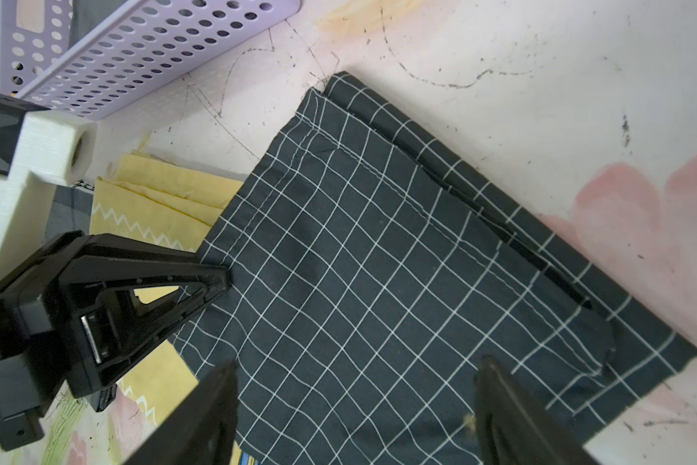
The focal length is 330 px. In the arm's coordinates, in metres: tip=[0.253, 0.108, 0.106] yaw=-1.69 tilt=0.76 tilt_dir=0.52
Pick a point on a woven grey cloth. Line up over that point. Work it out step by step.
Woven grey cloth: at (397, 273)
Where the gripper would land: (437, 312)
Gap right in the image ≈ -0.022 m
Gap up in the image ≈ 0.018 m
Image right, in the arm's axes = (cos(yaw), sin(yaw)) = (cos(-1.69), sin(-1.69)) = (-0.119, -0.993)
Image up, in the arm's axes = (-sin(yaw), cos(yaw)) = (0.993, -0.119)
Move = gap right * image right + gap up * image up = -0.022 * (-0.119, -0.993) + 0.018 * (0.993, -0.119) = (0.020, 0.020) m
New position = tip + move = (0.253, 0.108) + (0.020, 0.020) = (0.273, 0.128) m
Distance to move = sqrt(0.020^2 + 0.020^2) = 0.028 m
Lined up to begin with (within 0.02 m)? 0.028 >= 0.02, so no
